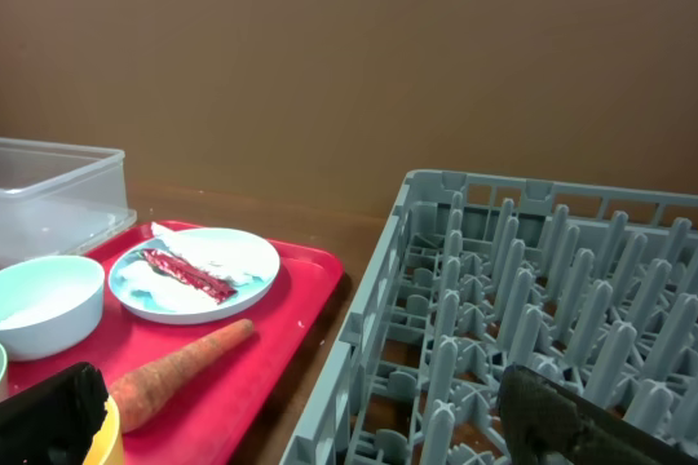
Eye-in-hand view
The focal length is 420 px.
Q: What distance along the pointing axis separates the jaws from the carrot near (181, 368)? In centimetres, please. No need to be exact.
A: approx. 17 cm
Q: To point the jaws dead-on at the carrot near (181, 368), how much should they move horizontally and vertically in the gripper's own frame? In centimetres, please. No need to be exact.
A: 9 cm left, 16 cm down
